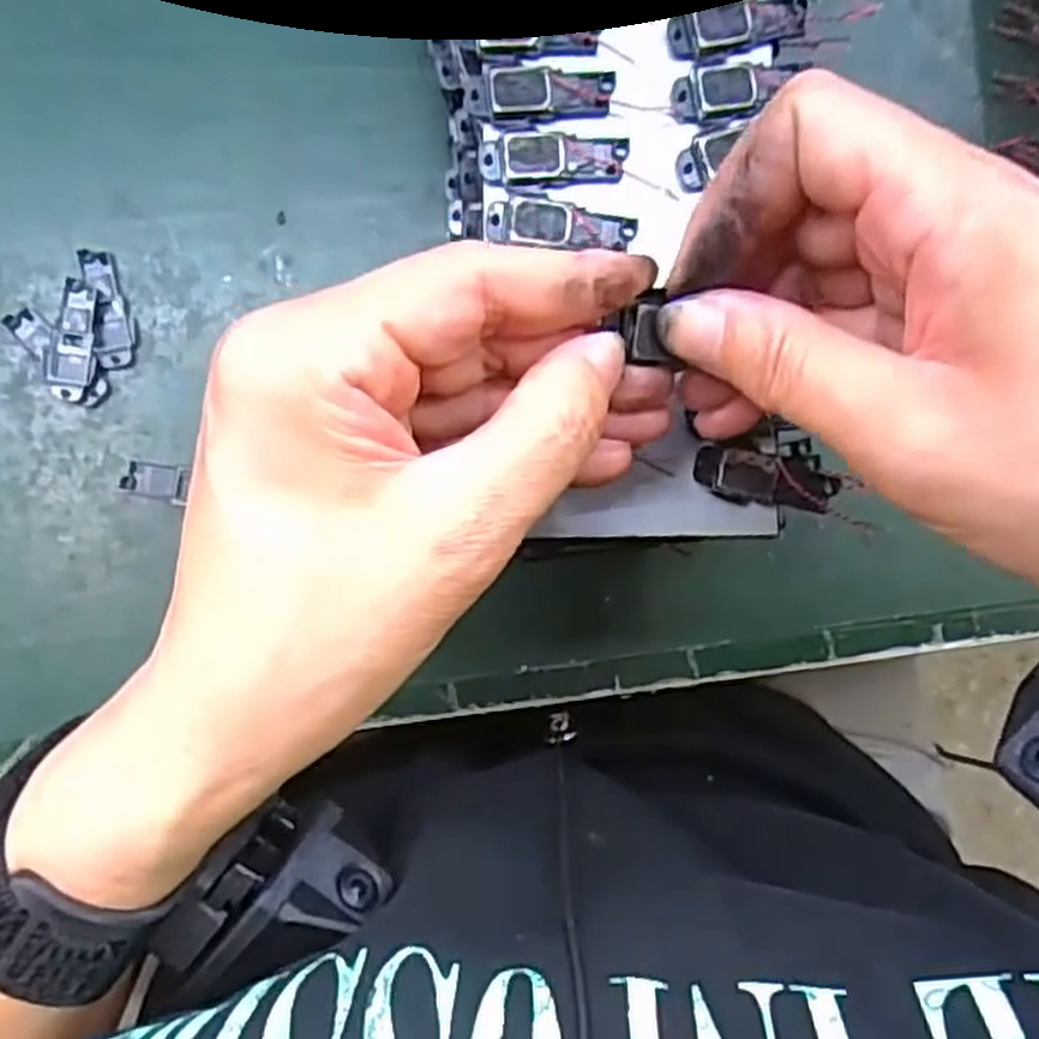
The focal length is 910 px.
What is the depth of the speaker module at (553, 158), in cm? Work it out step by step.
Edge pixels: (477, 159), (628, 156)
True size: about 4.1 cm
Apparent size = sqrt((628 - 477)^2 + (159 - 156)^2) = 151 px
Distance = focal length * true size / apparent size = 910 * 4.1 / 151 = 24.7 cm
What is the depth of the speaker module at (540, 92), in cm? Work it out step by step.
Edge pixels: (468, 92), (613, 92)
True size: about 3.9 cm
Apparent size = 613 - 468 = 145 px
Distance = focal length * true size / apparent size = 910 * 3.9 / 145 = 24.5 cm
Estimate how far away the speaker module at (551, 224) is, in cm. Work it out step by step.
Edge pixels: (482, 217), (637, 231)
True size: about 4.2 cm
Apparent size = sqrt((637 - 482)^2 + (231 - 217)^2) = 156 px
Distance = focal length * true size / apparent size = 910 * 4.2 / 156 = 24.5 cm
